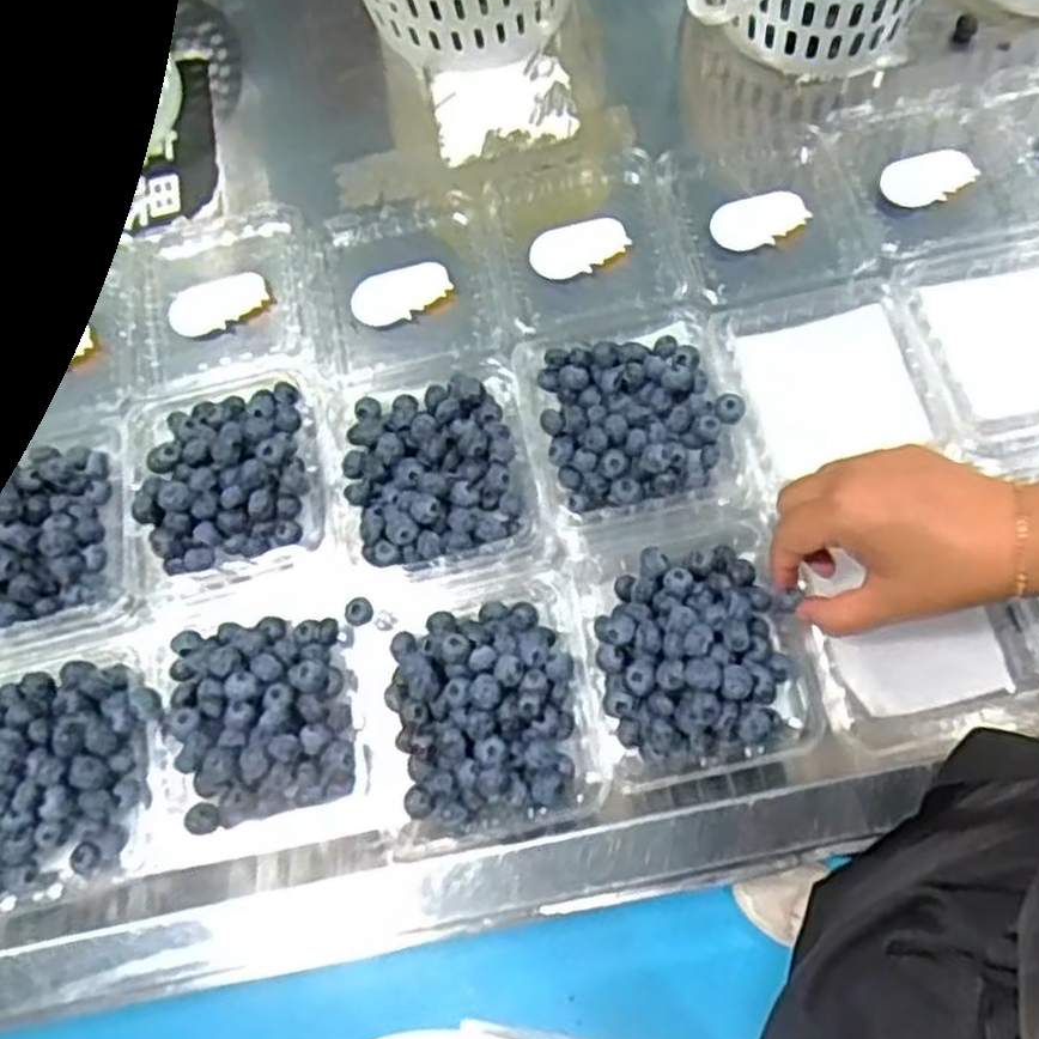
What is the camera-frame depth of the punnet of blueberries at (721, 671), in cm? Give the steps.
Edges: (668, 527), (724, 773)
True size across the view ≈ 13.2 cm
Size in pixels = √((724 - 668)² + (773 - 527)²) = 252 px
Focal length ≈ 920 px
Depth = focal length · true size / size in pixels = 920 · 13.2 / 252 = 48.2 cm
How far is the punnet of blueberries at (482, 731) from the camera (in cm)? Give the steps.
Edges: (463, 606), (518, 836)
True size across the view ≈ 12.0 cm
Size in pixels = √((518 - 463)² + (836 - 606)²) = 236 px
Depth = focal length · true size / size in pixels = 920 · 12.0 / 236 = 46.8 cm
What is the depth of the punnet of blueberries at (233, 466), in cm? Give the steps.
Edges: (222, 397), (222, 567)
True size across the view ≈ 9.7 cm
Size in pixels = 567 - 397 = 170 px
Depth = focal length · true size / size in pixels = 920 · 9.7 / 170 = 52.5 cm
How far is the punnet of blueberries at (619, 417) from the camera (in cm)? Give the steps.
Edges: (527, 449), (747, 408)
True size across the view ≈ 12.8 cm
Size in pixels = √((747 - 527)² + (449 - 408)²) = 224 px
Depth = focal length · true size / size in pixels = 920 · 12.8 / 224 = 52.6 cm
